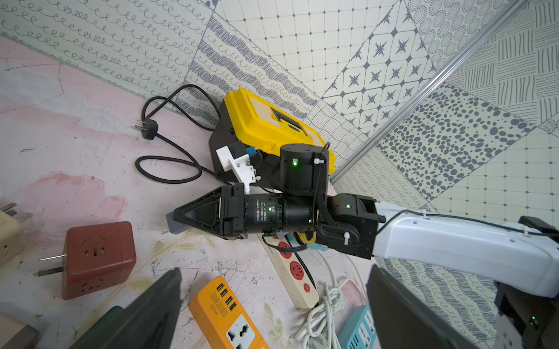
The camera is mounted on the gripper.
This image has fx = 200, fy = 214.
Input: The red-brown cube plug near (100,251): still ahead of the fingertips after they advance 0.2 metres in the direction they face? (yes/no)
Output: no
Input: The red-brown cube plug near (100,251) is on the left or the right of the end effector? Use a full sentence.
Output: Horizontally, the red-brown cube plug near (100,251) is offset from the gripper to the left.
